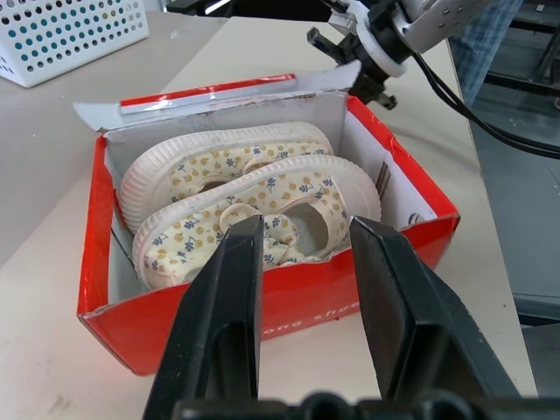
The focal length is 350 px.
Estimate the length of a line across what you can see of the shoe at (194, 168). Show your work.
Actual size ≈ 13.7 cm
Opposite edges: (120, 198), (308, 123)
Size in pixels = √((308 - 120)² + (198 - 123)²) = 202 px
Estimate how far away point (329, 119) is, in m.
0.270
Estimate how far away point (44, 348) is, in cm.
19.5
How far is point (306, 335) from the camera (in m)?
0.198
